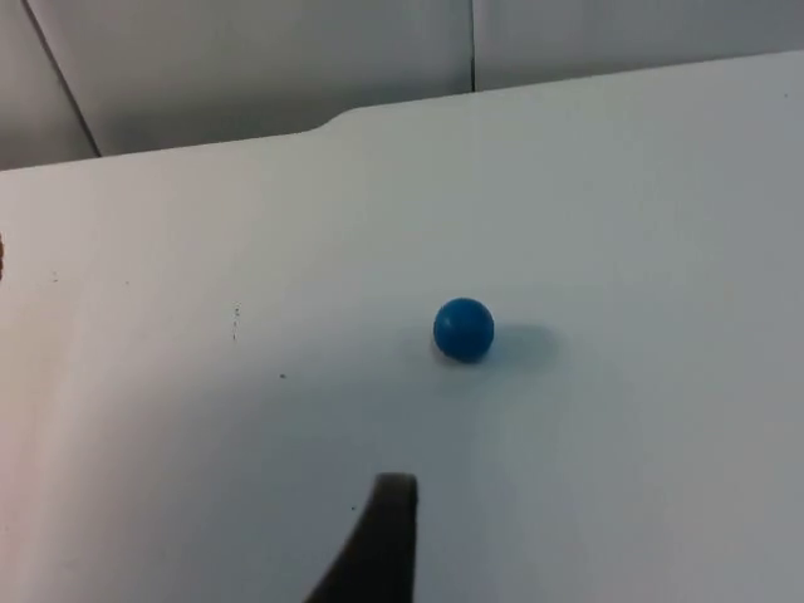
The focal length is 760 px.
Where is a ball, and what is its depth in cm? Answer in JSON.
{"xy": [464, 329], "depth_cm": 51.2}
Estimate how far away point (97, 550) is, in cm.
47.3
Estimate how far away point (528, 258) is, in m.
0.60
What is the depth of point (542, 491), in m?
0.47
